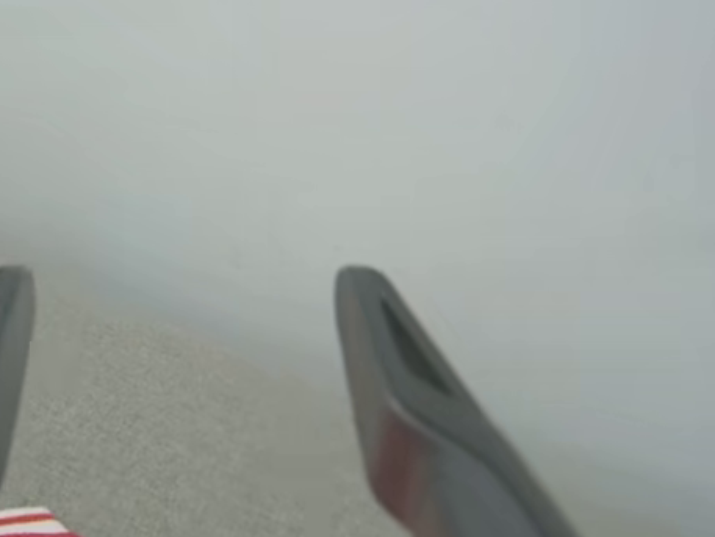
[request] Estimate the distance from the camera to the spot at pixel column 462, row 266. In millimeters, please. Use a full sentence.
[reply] By my estimate, the spot at pixel column 462, row 266 is 534 millimetres from the camera.
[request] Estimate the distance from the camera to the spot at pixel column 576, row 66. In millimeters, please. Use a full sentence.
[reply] By my estimate, the spot at pixel column 576, row 66 is 457 millimetres from the camera.
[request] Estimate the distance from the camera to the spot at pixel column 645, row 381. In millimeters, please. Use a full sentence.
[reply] By my estimate, the spot at pixel column 645, row 381 is 549 millimetres from the camera.
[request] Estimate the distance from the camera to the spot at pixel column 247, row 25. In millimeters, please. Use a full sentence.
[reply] By my estimate, the spot at pixel column 247, row 25 is 477 millimetres from the camera.
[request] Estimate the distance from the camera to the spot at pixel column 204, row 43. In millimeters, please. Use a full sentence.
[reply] By my estimate, the spot at pixel column 204, row 43 is 487 millimetres from the camera.
